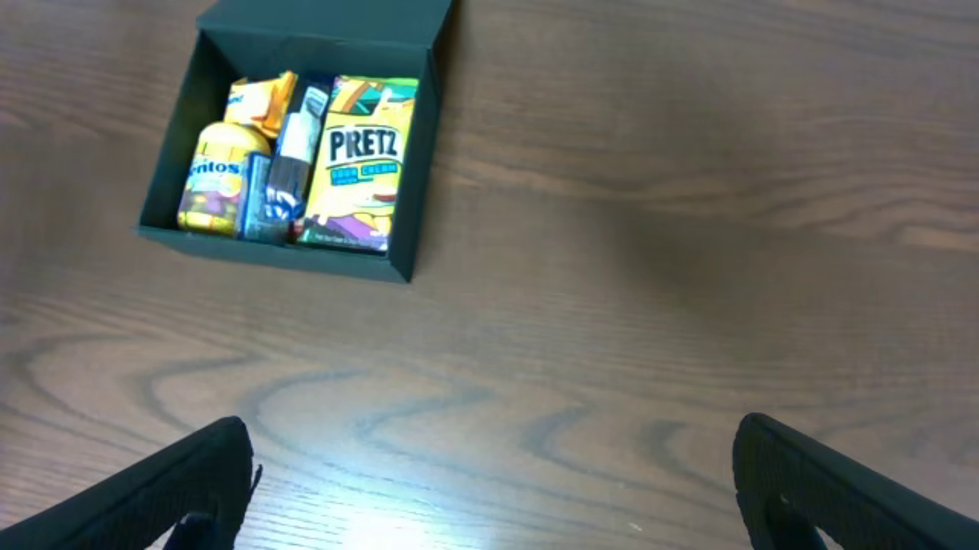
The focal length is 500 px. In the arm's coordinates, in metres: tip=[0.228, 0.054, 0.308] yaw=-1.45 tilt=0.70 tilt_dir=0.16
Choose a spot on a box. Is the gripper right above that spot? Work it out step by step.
Box: pixel (334, 37)
Where the gripper would land: (497, 423)
Error right in the image ~ -0.132 m
Error up in the image ~ 0.299 m
Image right, in the arm's axes = (cos(yaw), sin(yaw)) = (cos(-1.45), sin(-1.45)) = (0.121, -0.993)
Image up, in the arm's axes = (-sin(yaw), cos(yaw)) = (0.993, 0.121)
Move = error right * image right + error up * image up = -0.132 * (0.121, -0.993) + 0.299 * (0.993, 0.121) = (0.281, 0.167) m
New position = tip + move = (0.228, 0.054) + (0.281, 0.167) = (0.509, 0.221) m
Length of the move = sqrt(0.281**2 + 0.167**2) = 0.327 m
Lined up (within 0.02 m)? 0.327 >= 0.02, so no
